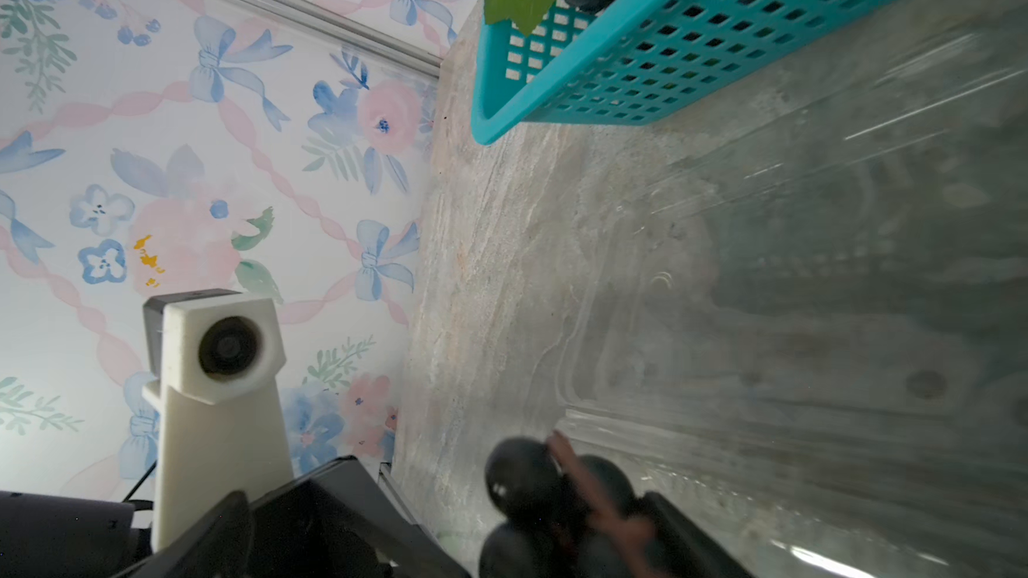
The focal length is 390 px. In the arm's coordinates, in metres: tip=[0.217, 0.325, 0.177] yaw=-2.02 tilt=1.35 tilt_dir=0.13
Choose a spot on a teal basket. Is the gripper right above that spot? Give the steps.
Teal basket: at (731, 2)
Going straight down, the gripper lands at: (856, 518)
Offset right in the image: about 0.063 m, after correcting for the viewing angle (in raw pixels, the point is left of the landing spot)
Offset up in the image: about 0.158 m
Image right, in the arm's axes = (cos(yaw), sin(yaw)) = (cos(-2.02), sin(-2.02)) = (-0.434, -0.901)
Image up, in the arm's axes = (-sin(yaw), cos(yaw)) = (0.901, -0.434)
Move = offset right * image right + offset up * image up = 0.063 * (-0.434, -0.901) + 0.158 * (0.901, -0.434) = (0.115, -0.125) m
Target = tip + move = (0.217, 0.325) + (0.115, -0.125) = (0.332, 0.200) m
Distance to move = sqrt(0.115^2 + (-0.125)^2) = 0.170 m
Lined up (within 0.02 m)? 0.170 >= 0.02, so no
